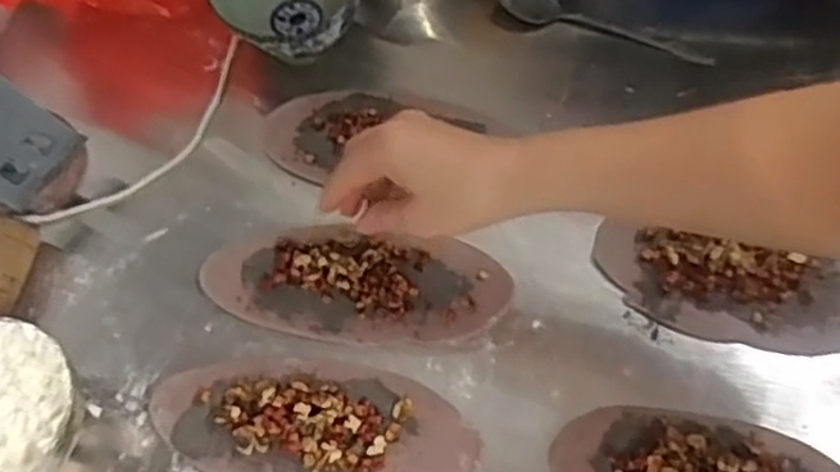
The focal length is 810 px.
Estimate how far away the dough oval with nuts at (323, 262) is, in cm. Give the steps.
Opposite edges: (199, 267), (509, 305)
Real size ≈ 21.0 cm
Apparent size = sqrt((509 - 199)^2 + (305 - 267)^2) = 312 px
Depth = focal length * real size / apparent size = 810 * 21.0 / 312 = 54.5 cm
